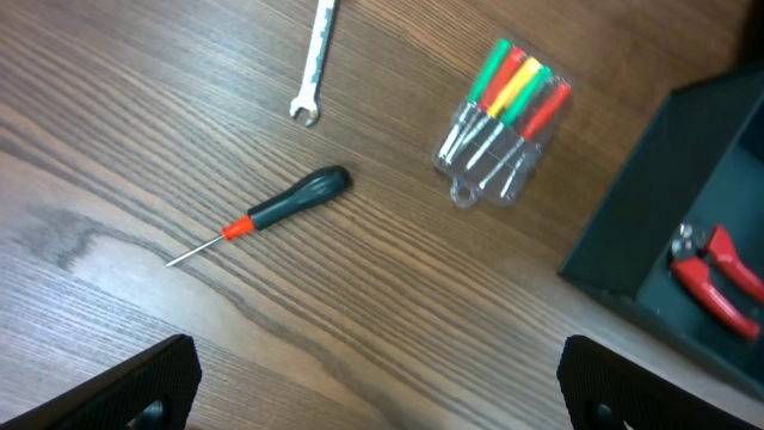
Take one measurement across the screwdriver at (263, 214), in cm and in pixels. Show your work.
Real span: about 14.8 cm
Endpoints: (168, 263), (348, 172)
Span in pixels = sqrt((348 - 168)^2 + (263 - 172)^2) = 202 px
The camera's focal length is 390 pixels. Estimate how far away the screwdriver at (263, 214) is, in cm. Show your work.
Distance from the camera = focal length * real span / span in pixels = 390 * 14.8 / 202 = 28.6 cm
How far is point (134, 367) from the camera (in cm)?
7.3
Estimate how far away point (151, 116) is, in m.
0.275
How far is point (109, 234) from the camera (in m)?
0.277
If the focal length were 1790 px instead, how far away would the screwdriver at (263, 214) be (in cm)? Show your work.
Distance from the camera = focal length * real span / span in pixels = 1790 * 14.8 / 202 = 131.1 cm
